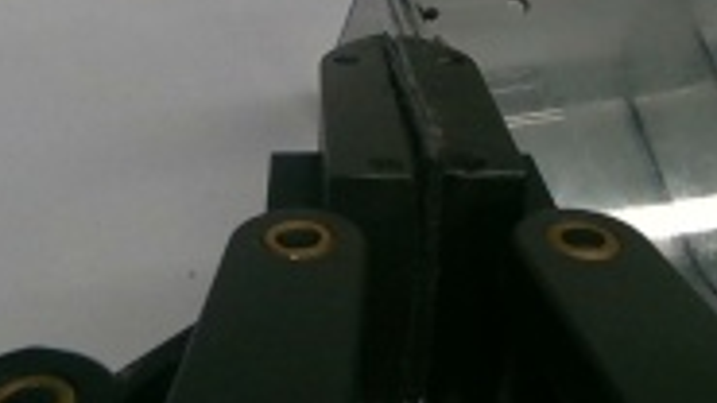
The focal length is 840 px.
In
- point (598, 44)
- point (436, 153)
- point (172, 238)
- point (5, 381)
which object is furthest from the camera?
point (598, 44)

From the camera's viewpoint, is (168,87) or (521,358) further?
(168,87)

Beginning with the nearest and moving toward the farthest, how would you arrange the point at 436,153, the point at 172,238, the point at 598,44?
1. the point at 436,153
2. the point at 172,238
3. the point at 598,44

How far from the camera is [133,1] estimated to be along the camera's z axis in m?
0.16

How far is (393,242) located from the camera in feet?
0.27

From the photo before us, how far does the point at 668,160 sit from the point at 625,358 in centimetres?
11.9

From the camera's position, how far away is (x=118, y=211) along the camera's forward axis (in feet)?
0.47

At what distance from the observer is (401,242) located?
82 mm

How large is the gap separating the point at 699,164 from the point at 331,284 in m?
0.13

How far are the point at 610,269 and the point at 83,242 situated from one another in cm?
9.6

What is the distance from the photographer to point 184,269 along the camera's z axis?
0.14 metres

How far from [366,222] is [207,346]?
0.96 inches

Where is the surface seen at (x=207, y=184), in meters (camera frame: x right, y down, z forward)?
(-0.027, -0.003, 0.149)

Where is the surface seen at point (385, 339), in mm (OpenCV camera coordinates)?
(2, 13, 83)

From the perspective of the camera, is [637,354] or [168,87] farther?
[168,87]

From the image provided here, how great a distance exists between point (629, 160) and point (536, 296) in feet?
0.35

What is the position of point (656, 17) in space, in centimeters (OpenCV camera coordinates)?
(6.4, -4.0, 18.2)

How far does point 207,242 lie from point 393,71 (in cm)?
5.9

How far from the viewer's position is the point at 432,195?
0.08 metres

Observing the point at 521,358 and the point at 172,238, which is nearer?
the point at 521,358

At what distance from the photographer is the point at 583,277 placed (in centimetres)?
7.1

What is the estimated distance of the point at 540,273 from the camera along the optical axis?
2.82 inches

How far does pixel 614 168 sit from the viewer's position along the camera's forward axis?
0.17m
